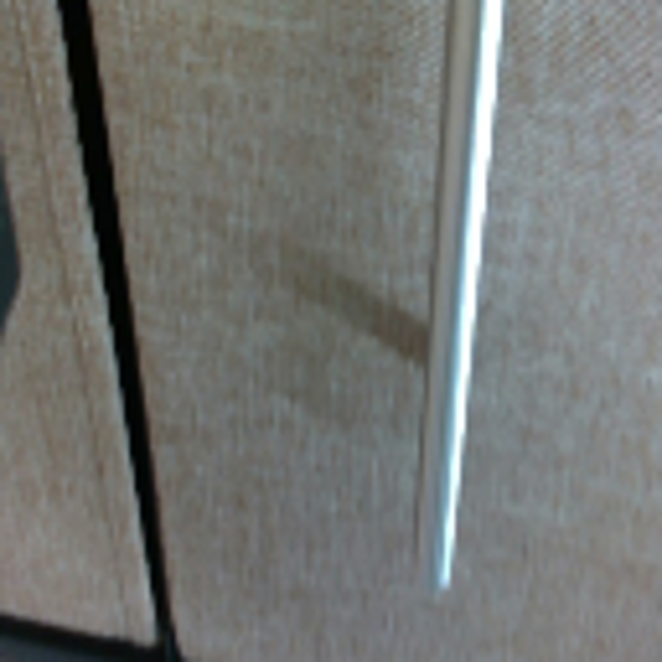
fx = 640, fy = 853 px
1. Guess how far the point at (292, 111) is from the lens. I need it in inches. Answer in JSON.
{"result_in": 6.4}
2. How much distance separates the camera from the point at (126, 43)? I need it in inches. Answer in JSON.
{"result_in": 6.4}
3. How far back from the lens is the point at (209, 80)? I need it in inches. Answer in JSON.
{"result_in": 6.4}
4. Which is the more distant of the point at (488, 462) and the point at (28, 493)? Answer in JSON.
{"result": "point at (28, 493)"}
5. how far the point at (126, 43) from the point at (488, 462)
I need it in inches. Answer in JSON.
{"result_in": 5.3}
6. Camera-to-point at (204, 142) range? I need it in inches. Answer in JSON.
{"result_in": 6.7}
